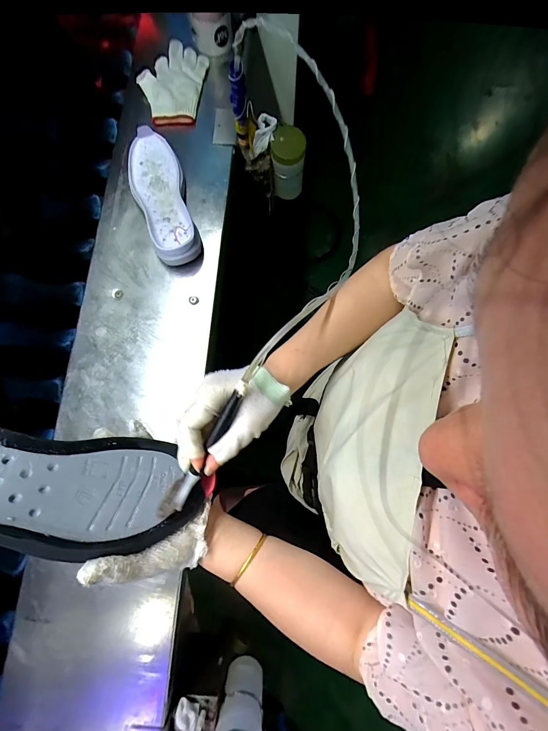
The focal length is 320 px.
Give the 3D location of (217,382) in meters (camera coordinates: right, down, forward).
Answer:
(-0.054, 0.017, 0.306)

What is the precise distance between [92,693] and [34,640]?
0.368 feet

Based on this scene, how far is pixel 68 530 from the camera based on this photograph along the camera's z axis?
0.909ft

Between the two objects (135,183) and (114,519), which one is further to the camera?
(135,183)

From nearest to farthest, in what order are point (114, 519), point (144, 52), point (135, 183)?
point (114, 519) < point (135, 183) < point (144, 52)

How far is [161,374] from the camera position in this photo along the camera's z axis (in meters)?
0.540

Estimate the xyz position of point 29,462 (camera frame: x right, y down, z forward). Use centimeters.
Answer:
(-22.5, 8.9, 29.3)

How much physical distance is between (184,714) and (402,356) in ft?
2.022

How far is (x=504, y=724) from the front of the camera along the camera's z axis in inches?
6.05

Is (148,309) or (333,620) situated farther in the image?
(148,309)

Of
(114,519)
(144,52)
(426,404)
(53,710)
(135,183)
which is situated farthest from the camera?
(144,52)

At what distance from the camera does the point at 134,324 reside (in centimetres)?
55.7

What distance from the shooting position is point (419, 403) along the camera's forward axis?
9.29 inches

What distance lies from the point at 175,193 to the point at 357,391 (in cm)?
51.6

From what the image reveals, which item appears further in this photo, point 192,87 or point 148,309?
point 192,87

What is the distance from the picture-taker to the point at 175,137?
605mm

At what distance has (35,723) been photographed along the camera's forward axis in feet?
1.445

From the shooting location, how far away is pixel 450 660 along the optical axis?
0.186 m

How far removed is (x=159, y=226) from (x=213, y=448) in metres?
0.450

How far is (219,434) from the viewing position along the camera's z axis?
12.03 inches

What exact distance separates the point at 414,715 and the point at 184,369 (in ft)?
1.551

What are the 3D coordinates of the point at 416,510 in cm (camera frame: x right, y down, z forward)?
(10.1, 10.2, 22.2)

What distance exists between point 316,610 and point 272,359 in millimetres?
252
